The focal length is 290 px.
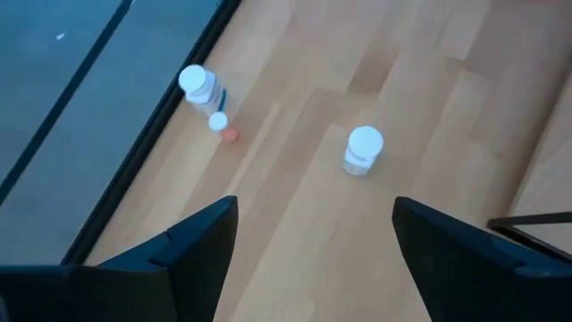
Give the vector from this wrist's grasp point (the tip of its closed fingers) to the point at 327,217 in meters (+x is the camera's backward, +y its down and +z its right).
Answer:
(-0.295, 0.056, 0.044)

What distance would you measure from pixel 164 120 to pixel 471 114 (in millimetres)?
468

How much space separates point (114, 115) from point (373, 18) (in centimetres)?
142.5

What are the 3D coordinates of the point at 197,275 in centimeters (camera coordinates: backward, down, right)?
(-7.4, 2.9, -2.3)

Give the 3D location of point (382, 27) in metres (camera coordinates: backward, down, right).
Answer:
(-0.465, -0.221, 0.153)

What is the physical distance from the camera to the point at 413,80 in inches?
17.17

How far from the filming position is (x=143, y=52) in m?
1.54

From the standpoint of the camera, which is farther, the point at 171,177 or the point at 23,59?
the point at 23,59

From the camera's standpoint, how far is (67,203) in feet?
4.53

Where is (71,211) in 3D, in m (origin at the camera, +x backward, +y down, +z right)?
(-1.368, 0.227, -1.040)

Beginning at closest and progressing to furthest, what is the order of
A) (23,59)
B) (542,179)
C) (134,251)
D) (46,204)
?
(134,251), (542,179), (46,204), (23,59)

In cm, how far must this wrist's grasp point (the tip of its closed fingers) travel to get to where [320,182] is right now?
31.0

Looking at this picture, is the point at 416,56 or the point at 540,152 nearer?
the point at 540,152

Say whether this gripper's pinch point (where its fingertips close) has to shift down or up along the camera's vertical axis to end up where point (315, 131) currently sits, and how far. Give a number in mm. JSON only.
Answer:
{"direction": "up", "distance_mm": 67}

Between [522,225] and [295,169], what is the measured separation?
28.4 cm

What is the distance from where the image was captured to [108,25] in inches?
63.91

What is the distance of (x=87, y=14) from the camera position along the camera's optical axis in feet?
5.47

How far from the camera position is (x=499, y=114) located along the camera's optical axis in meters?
0.41

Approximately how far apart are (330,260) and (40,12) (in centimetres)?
228.4

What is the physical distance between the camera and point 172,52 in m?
1.51

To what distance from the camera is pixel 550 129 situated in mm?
350

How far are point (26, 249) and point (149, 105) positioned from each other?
890mm

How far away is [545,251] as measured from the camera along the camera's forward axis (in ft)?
1.14

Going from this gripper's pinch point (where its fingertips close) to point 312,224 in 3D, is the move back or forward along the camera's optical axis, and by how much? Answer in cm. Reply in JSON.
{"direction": "forward", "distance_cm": 29.5}

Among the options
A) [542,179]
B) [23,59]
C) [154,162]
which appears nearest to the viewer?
[542,179]

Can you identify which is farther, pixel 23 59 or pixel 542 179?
pixel 23 59

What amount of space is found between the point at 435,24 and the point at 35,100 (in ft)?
6.43
